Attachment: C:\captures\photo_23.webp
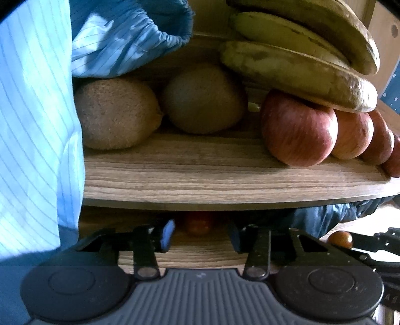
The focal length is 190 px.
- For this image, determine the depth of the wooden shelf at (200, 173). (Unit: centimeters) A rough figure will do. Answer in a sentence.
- In this image, the depth of the wooden shelf at (200, 173) is roughly 12 cm.
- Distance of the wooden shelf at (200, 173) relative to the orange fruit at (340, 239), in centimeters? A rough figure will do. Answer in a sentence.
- The distance of the orange fruit at (340, 239) from the wooden shelf at (200, 173) is about 17 cm.
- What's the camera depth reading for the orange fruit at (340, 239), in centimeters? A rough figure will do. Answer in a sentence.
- The orange fruit at (340, 239) sits 15 cm from the camera.
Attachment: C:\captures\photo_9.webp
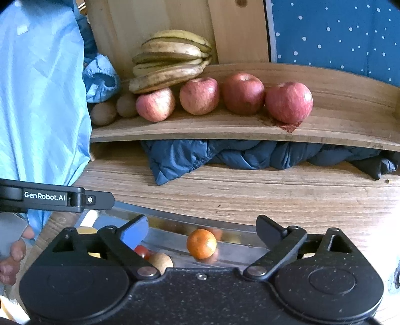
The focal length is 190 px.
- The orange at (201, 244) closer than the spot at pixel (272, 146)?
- yes
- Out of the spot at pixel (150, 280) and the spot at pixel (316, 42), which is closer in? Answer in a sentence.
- Between the spot at pixel (150, 280) and the spot at pixel (316, 42), the one more in the foreground is the spot at pixel (150, 280).
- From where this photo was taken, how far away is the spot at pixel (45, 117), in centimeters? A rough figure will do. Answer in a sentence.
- Seen from the camera, the spot at pixel (45, 117) lies at a depth of 26 cm.
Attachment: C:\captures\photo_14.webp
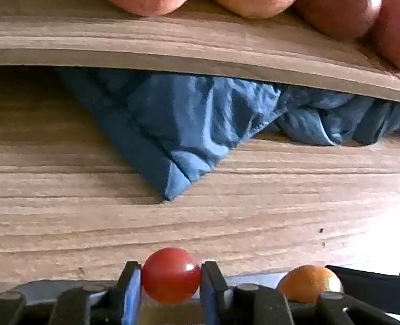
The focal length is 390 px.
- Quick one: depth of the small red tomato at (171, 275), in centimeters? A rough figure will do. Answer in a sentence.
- Looking through the camera, the small red tomato at (171, 275) is about 14 cm away.
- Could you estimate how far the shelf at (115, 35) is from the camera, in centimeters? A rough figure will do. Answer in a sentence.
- The depth of the shelf at (115, 35) is 20 cm.
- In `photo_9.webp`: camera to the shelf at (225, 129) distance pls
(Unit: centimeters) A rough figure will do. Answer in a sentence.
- The camera's distance to the shelf at (225, 129) comes out to 26 cm.
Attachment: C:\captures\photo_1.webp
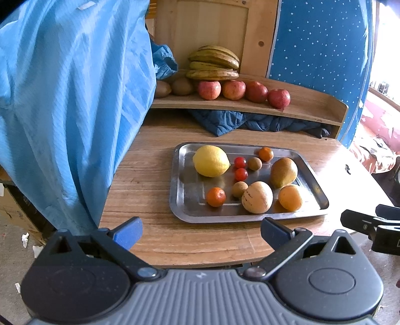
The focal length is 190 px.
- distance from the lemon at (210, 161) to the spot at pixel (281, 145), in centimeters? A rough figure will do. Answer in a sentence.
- Between the lemon at (210, 161) and the spot at pixel (281, 145), the distance is 26 cm.
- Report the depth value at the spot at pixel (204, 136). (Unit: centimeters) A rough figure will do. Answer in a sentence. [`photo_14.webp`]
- The spot at pixel (204, 136) is at a depth of 23 cm.
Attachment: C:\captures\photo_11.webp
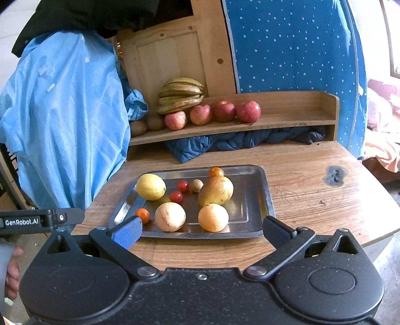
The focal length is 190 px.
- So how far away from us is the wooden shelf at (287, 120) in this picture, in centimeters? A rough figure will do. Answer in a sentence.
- As far as I can tell, the wooden shelf at (287, 120) is 48 cm from the camera.
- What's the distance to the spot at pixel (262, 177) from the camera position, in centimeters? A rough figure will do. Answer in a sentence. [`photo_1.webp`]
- Seen from the camera, the spot at pixel (262, 177) lies at a depth of 36 cm.
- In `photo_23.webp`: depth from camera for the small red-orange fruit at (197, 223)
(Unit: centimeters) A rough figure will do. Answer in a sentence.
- Looking through the camera, the small red-orange fruit at (197, 223) is about 15 cm away.
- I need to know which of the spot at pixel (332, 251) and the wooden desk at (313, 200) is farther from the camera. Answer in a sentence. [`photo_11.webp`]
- Out of the spot at pixel (332, 251) and the wooden desk at (313, 200), the one further from the camera is the wooden desk at (313, 200).
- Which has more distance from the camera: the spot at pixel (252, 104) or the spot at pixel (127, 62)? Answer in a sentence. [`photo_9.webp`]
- Of the spot at pixel (127, 62) and the spot at pixel (252, 104), the more remote from the camera is the spot at pixel (127, 62).
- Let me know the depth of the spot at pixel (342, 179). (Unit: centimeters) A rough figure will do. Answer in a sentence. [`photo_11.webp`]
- The spot at pixel (342, 179) lies at roughly 33 cm from the camera.
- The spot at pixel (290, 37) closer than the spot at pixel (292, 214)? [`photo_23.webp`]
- yes
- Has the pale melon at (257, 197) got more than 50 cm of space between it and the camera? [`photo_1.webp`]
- no
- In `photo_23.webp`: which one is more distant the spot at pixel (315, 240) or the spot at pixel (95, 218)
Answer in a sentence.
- Of the spot at pixel (315, 240) and the spot at pixel (95, 218), the one sitting further away is the spot at pixel (95, 218).
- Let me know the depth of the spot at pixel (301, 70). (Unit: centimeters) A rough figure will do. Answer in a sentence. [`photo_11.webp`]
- The spot at pixel (301, 70) has a depth from the camera of 47 cm.
